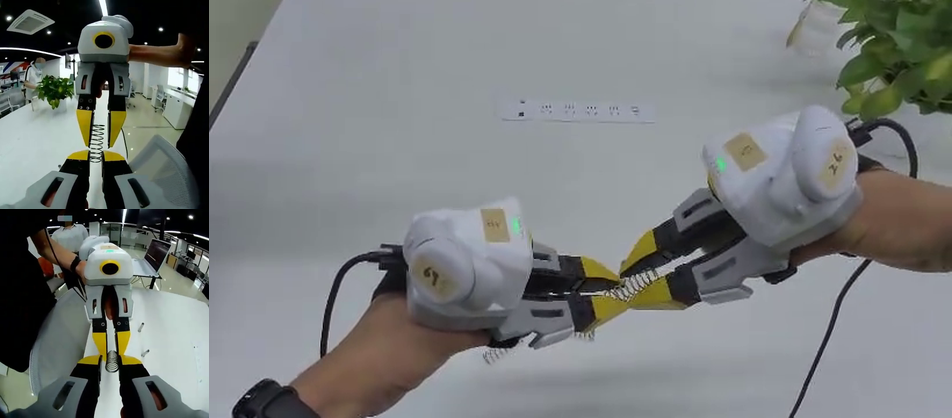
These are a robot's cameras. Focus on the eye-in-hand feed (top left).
1. Any idea how far the surface at column 129, row 111 is from the surface at column 45, row 123? In feet, please. Digits only.
9
2. hey which is further back, the surface at column 62, row 49 or the surface at column 45, row 123
surface at column 62, row 49
3. Depth-wise, the surface at column 129, row 111 or the surface at column 63, row 139: which comes first?
surface at column 63, row 139
4. What distance separates the surface at column 146, row 77 from the camera? In feet, please. Digits only.
14
5. The surface at column 144, row 74 is how far from the camera? In feet, please. Digits only.
15
